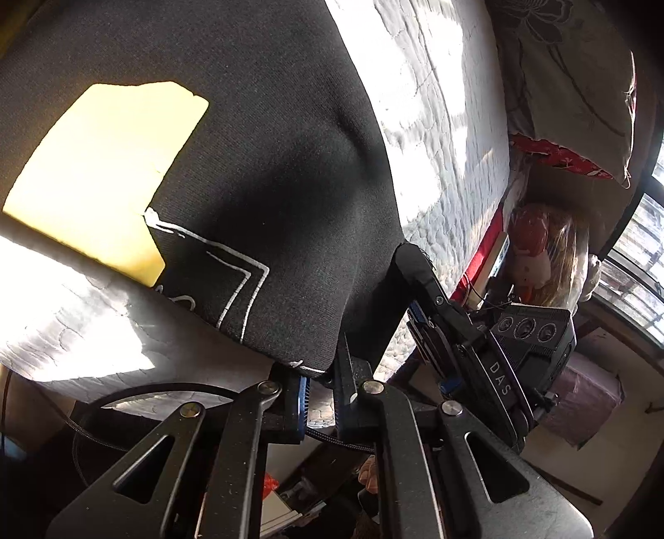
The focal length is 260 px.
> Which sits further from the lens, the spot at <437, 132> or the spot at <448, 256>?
the spot at <448, 256>
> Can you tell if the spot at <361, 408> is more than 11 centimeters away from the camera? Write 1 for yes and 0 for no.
0
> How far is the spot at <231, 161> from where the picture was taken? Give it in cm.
7.2 centimeters
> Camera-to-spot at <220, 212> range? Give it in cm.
7.5 centimeters
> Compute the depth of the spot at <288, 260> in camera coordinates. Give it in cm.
8.9 centimeters
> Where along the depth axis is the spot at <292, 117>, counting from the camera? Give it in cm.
7.7 centimeters
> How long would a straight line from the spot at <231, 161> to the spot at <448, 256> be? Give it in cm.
25.0 centimeters
